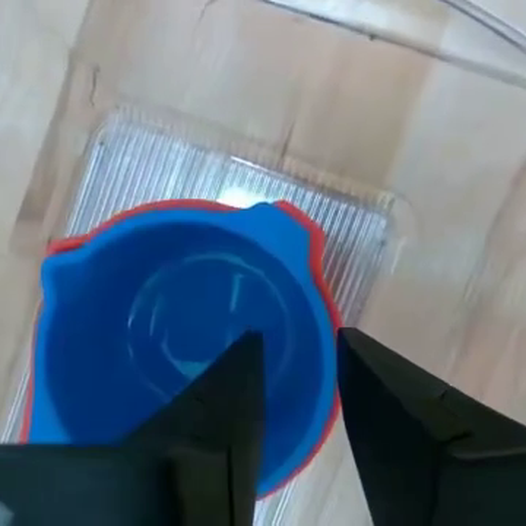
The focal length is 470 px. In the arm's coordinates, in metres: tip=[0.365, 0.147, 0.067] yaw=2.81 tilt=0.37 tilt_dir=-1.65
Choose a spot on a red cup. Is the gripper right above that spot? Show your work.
Red cup: at (316, 257)
Going straight down, the gripper lands at: (300, 318)
Gap right in the image ≈ 0.004 m
Gap up in the image ≈ 0.022 m
Image right, in the arm's axes = (cos(yaw), sin(yaw)) = (cos(2.81), sin(2.81)) = (-0.946, 0.326)
Image up, in the arm's axes = (-sin(yaw), cos(yaw)) = (-0.326, -0.946)
Move = gap right × image right + gap up × image up = 0.004 × (-0.946, 0.326) + 0.022 × (-0.326, -0.946) = (-0.011, -0.020) m
New position = tip + move = (0.365, 0.147) + (-0.011, -0.020) = (0.354, 0.127) m
Length of the move = √((-0.011)² + (-0.020)²) = 0.023 m
Lined up (within 0.02 m)? 0.023 ≥ 0.02, so no
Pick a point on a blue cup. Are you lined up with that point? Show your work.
Blue cup: at (180, 344)
Going straight down, the gripper lands at: (300, 318)
Gap right in the image ≈ -0.042 m
Gap up in the image ≈ -0.007 m
Image right, in the arm's axes = (cos(yaw), sin(yaw)) = (cos(2.81), sin(2.81)) = (-0.946, 0.326)
Image up, in the arm's axes = (-sin(yaw), cos(yaw)) = (-0.326, -0.946)
Move = gap right × image right + gap up × image up = -0.042 × (-0.946, 0.326) + (-0.007) × (-0.326, -0.946) = (0.042, -0.007) m
New position = tip + move = (0.365, 0.147) + (0.042, -0.007) = (0.407, 0.140) m
Length of the move = √(0.042² + (-0.007)²) = 0.043 m
Lined up (within 0.02 m)? 0.043 ≥ 0.02, so no
